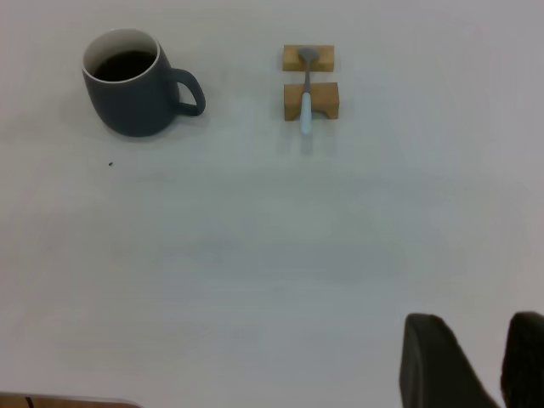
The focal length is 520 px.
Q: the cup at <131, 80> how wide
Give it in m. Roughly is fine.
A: 0.09 metres
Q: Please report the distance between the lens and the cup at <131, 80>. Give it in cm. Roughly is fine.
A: 51 centimetres
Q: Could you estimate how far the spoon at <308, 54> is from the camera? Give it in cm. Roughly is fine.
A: 61 centimetres
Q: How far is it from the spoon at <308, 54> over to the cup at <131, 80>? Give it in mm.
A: 214 millimetres
